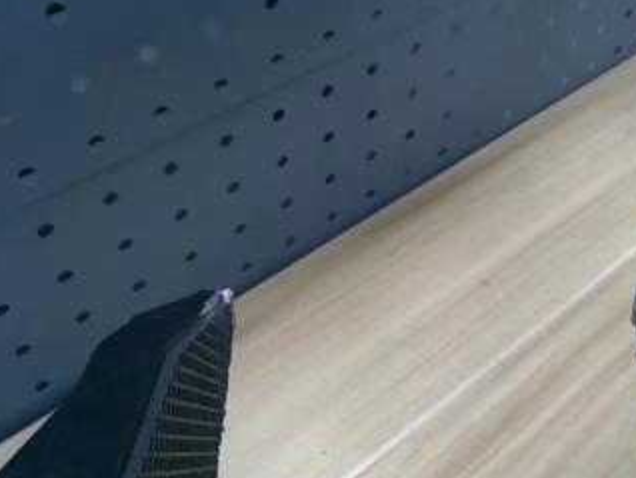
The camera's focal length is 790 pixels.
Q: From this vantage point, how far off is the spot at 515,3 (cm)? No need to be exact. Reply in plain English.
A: About 38 cm from the camera.
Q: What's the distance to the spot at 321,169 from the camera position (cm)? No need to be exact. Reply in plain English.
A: Maybe 36 cm.
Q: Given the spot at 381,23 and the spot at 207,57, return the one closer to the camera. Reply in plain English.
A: The spot at 207,57 is nearer the lens.
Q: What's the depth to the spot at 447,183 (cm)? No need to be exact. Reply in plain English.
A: Roughly 40 cm from the viewpoint.
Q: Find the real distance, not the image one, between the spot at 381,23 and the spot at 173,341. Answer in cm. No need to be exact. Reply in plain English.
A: About 26 cm.
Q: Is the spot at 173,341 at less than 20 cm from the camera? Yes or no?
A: yes
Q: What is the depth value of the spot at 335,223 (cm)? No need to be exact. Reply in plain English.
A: The depth is 39 cm.
